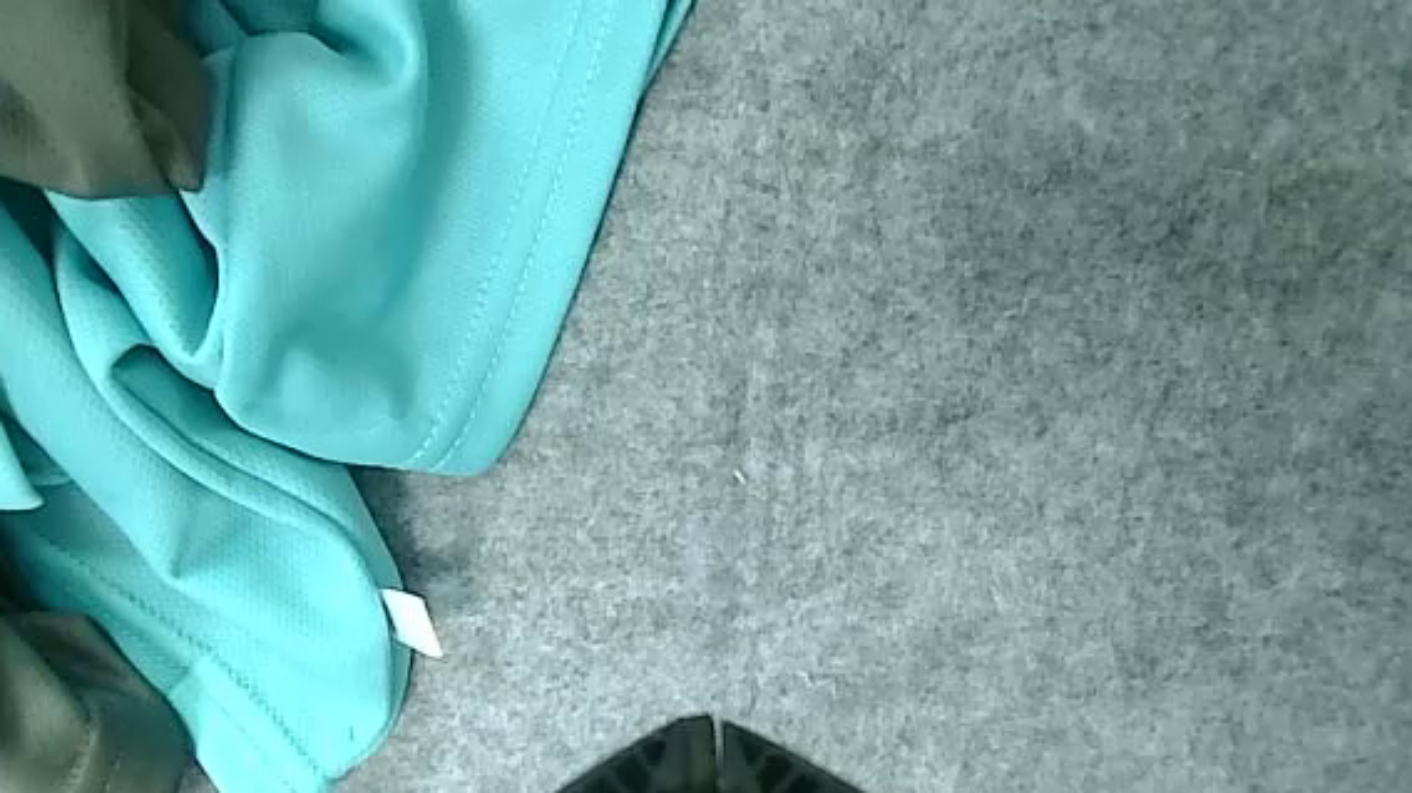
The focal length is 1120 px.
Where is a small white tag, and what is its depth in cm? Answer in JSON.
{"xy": [416, 622], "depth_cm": 22.5}
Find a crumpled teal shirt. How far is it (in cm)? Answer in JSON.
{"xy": [366, 237], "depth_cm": 19.6}
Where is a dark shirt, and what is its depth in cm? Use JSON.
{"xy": [65, 73], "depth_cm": 15.6}
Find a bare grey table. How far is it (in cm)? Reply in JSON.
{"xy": [1134, 458], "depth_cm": 22.0}
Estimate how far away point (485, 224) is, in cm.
21.0
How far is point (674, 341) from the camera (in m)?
0.220
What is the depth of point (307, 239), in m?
0.188
